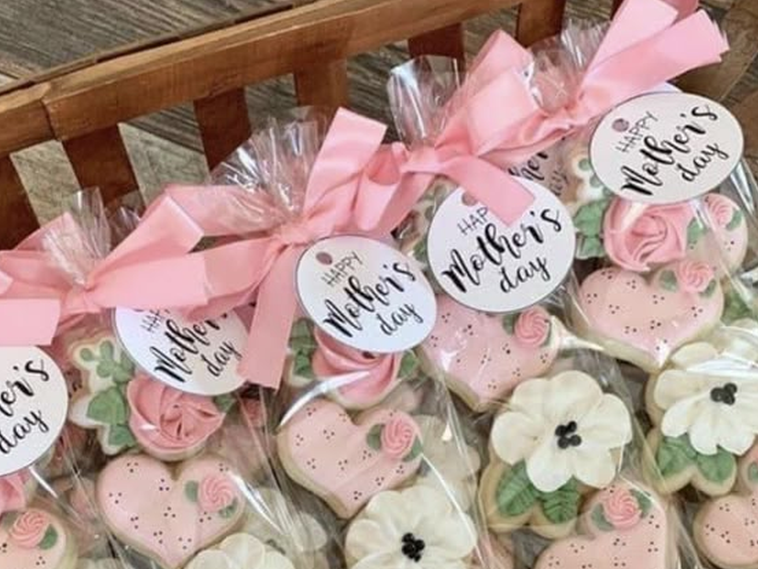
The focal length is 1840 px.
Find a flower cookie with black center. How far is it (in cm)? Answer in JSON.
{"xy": [553, 451], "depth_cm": 59.8}
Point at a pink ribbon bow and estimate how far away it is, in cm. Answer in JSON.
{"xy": [281, 236], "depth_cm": 59.0}
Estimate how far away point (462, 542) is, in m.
0.59
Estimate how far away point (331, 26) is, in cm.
57.5
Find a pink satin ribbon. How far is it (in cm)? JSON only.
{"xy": [612, 69], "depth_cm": 60.0}
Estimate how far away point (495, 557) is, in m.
0.61
